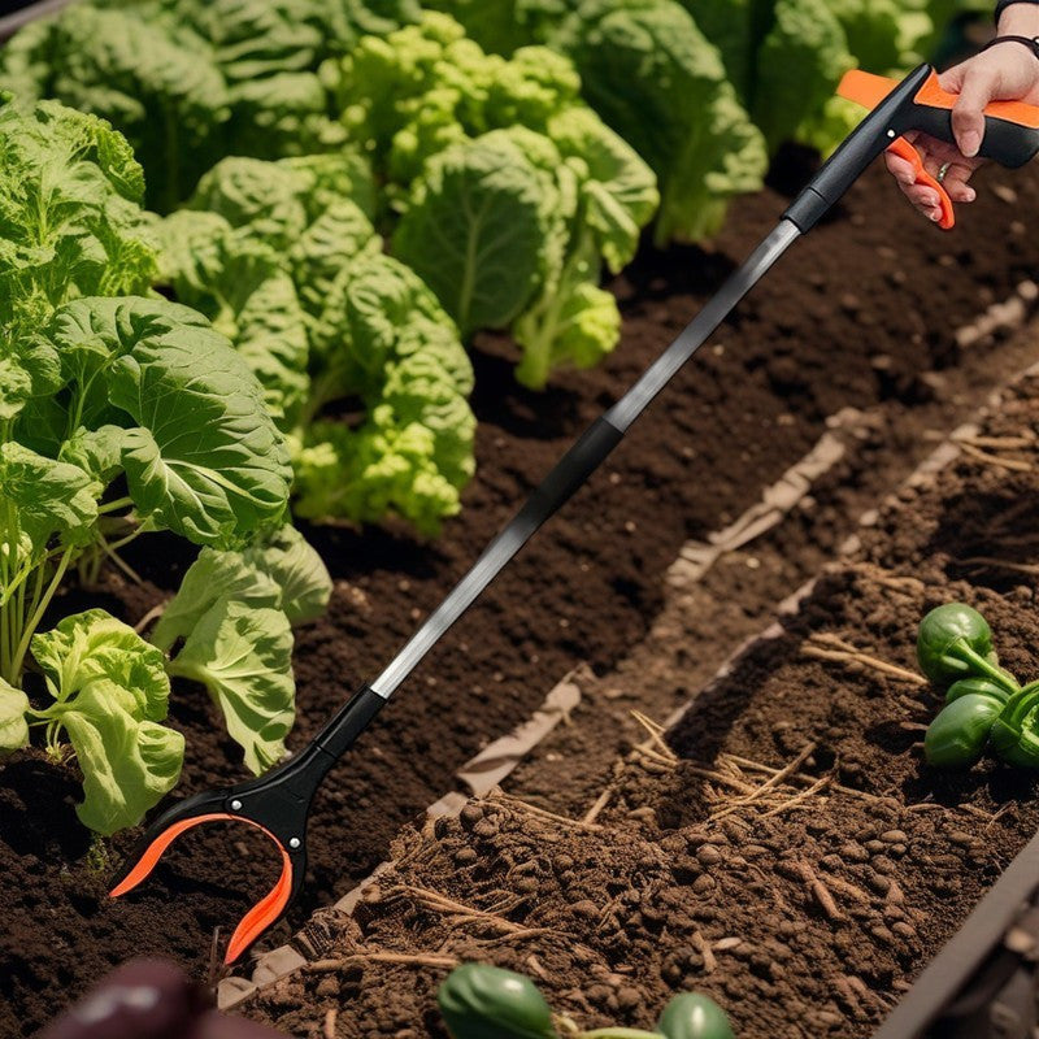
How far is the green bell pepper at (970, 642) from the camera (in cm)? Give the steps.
Edges: (922, 619), (1020, 688)
Actual size ≈ 26.0 cm
Apparent size = √((1020 − 922)² + (688 − 619)²) = 120 px
Focal length ≈ 1610 px
Depth = focal length × actual size / apparent size = 1610 × 26.0 / 120 = 348.8 cm
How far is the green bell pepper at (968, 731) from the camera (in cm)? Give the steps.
Edges: (975, 693), (943, 768)
Actual size ≈ 16.6 cm
Apparent size = √((975 − 943)² + (768 − 693)²) = 82 px
Depth = focal length × actual size / apparent size = 1610 × 16.6 / 82 = 325.9 cm
